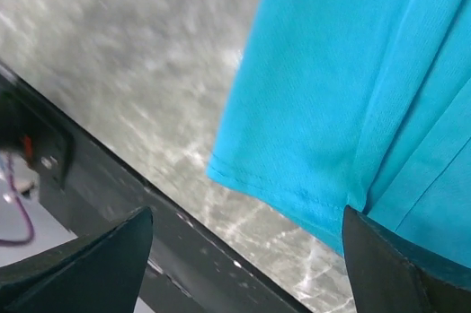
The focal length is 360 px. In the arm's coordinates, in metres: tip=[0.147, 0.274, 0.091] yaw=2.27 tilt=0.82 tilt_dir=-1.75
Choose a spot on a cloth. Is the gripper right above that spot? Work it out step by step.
Cloth: at (383, 99)
Where the gripper would land: (320, 175)
Offset right in the image: about 0.032 m
Offset up in the image: about 0.046 m
Image right, in the arm's axes = (cos(yaw), sin(yaw)) = (cos(2.27), sin(2.27)) = (-0.644, 0.765)
Image up, in the arm's axes = (-sin(yaw), cos(yaw)) = (-0.765, -0.644)
Move = offset right * image right + offset up * image up = 0.032 * (-0.644, 0.765) + 0.046 * (-0.765, -0.644) = (-0.056, -0.005) m
Target = tip + move = (0.147, 0.274) + (-0.056, -0.005) = (0.091, 0.269) m
Length of the move = sqrt((-0.056)^2 + (-0.005)^2) = 0.056 m
Lined up (within 0.02 m)? 0.056 >= 0.02, so no
